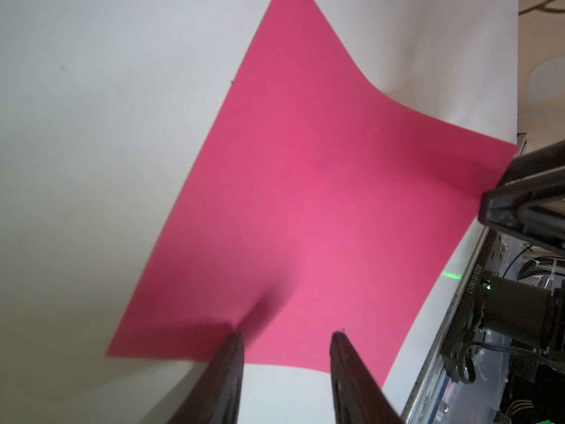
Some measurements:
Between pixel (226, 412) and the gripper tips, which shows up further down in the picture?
pixel (226, 412)
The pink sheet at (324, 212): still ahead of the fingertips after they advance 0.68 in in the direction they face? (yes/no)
yes
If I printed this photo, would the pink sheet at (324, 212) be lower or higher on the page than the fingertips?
higher
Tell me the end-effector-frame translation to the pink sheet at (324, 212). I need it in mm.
right by 19, up by 34, forward by 42
